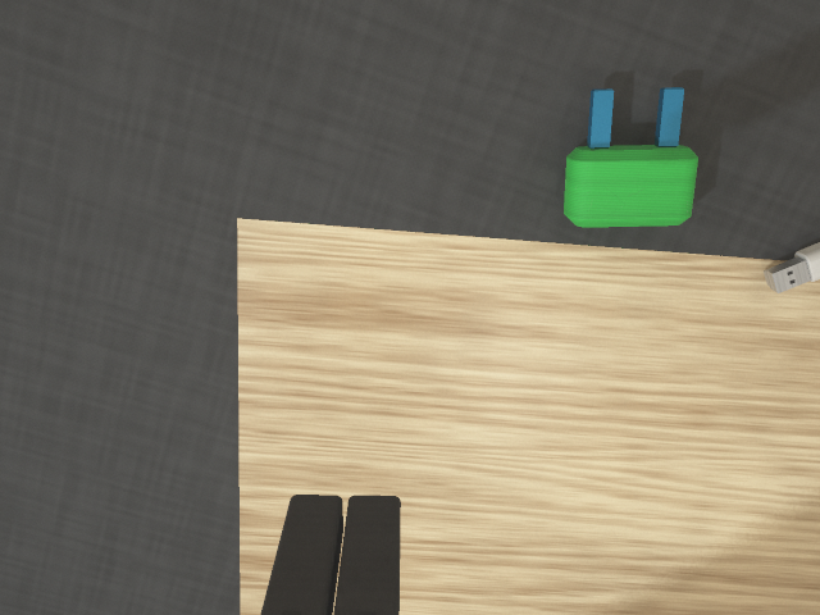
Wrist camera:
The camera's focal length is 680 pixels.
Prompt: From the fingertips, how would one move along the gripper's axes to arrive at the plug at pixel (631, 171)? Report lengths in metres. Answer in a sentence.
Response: Travel 0.082 m to the right, 0.044 m up and 0.112 m forward.

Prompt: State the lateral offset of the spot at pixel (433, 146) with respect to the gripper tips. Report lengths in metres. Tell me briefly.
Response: Maybe 0.020 m to the right.

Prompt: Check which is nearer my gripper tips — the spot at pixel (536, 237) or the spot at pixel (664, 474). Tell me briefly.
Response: The nearer one: the spot at pixel (536, 237).

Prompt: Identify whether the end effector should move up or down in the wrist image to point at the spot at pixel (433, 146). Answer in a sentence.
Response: Shift up, then it points at the spot at pixel (433, 146).

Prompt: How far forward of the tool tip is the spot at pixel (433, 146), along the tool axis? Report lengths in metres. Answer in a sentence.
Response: That'd be 0.130 m.

